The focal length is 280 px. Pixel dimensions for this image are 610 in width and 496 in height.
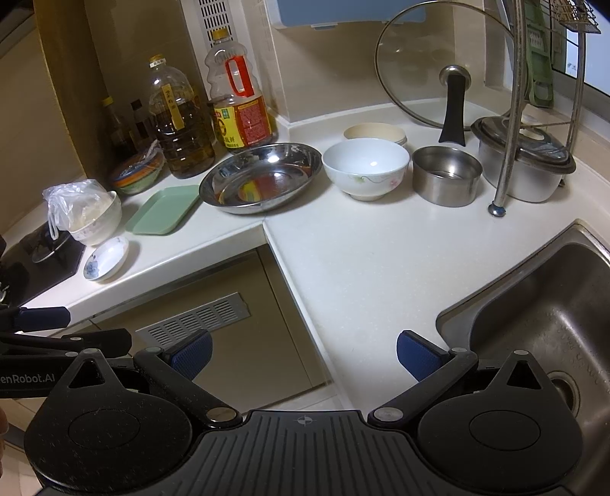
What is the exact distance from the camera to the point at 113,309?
43.0cm

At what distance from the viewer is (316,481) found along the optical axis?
1.52 inches

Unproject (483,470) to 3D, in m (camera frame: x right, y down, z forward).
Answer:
(0.034, 0.038, 0.034)

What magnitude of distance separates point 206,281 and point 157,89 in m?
0.403

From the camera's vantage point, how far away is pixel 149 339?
20.61 inches

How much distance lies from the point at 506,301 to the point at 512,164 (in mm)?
178

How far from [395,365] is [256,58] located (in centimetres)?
70.7

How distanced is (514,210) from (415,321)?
26.7cm

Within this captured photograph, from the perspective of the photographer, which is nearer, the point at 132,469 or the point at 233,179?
the point at 132,469

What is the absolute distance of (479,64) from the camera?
1.521 feet

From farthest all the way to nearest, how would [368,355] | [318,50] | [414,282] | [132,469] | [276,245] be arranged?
[318,50], [276,245], [414,282], [368,355], [132,469]

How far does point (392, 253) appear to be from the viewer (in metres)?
0.333

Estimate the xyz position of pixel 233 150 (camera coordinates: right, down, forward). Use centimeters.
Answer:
(-15.2, -25.8, 60.8)

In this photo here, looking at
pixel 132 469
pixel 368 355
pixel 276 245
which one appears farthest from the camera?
pixel 276 245

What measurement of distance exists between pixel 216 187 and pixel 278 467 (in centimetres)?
50.2

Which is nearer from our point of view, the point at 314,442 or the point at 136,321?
the point at 314,442

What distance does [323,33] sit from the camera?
422mm

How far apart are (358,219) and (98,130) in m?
0.677

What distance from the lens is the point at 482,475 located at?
1.30 inches

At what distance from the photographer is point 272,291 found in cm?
55.1

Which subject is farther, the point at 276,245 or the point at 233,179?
the point at 233,179

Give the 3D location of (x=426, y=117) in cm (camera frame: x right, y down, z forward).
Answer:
(31.2, -36.1, 58.9)

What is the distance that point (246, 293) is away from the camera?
0.531 metres
